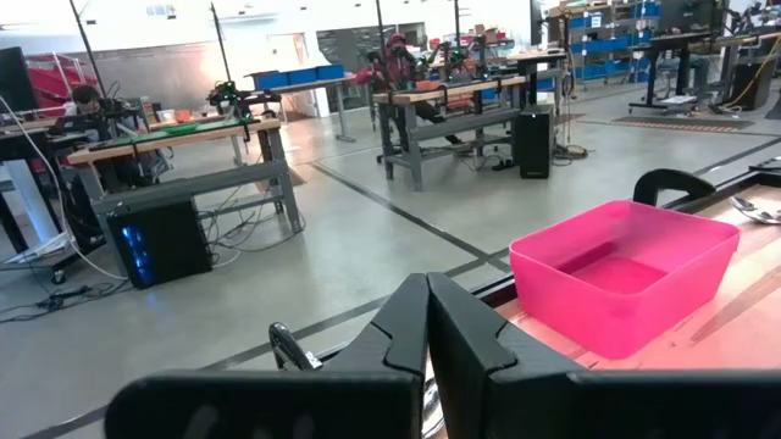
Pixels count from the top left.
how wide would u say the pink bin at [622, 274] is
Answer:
~0.204 m
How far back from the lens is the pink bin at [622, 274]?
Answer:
~0.428 m
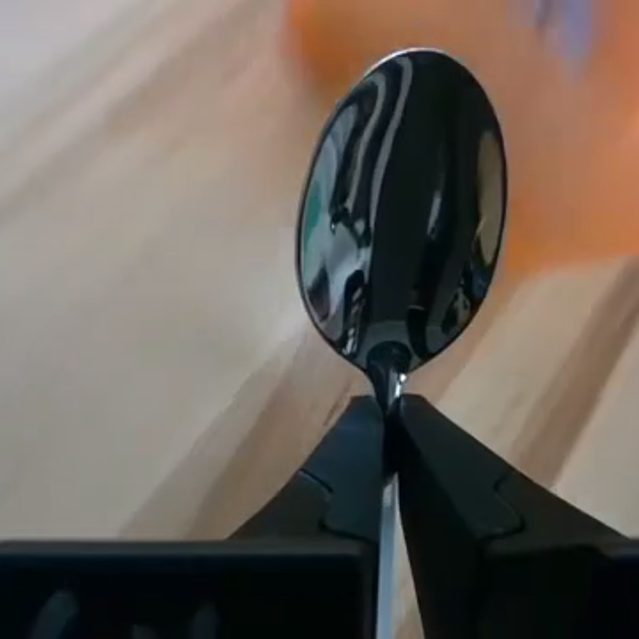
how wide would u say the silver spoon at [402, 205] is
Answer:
~0.039 m
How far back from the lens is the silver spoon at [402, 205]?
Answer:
~0.106 m
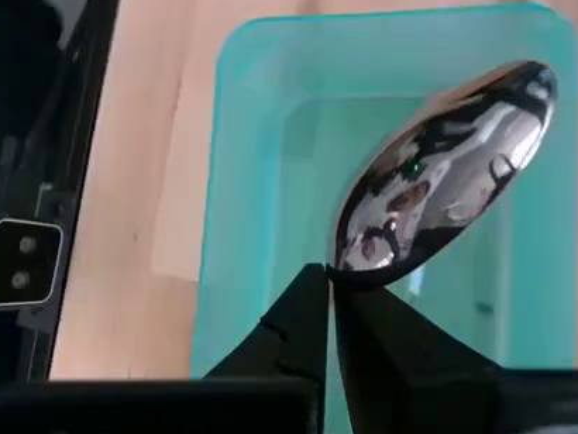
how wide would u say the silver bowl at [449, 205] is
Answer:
~0.023 m
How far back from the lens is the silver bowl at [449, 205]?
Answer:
~0.088 m
